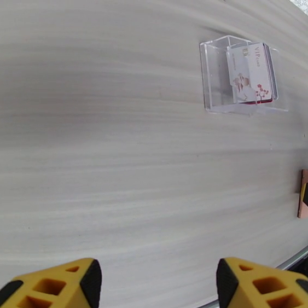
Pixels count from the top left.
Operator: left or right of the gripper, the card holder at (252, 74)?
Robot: Right.
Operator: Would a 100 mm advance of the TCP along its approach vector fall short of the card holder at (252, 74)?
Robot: Yes.
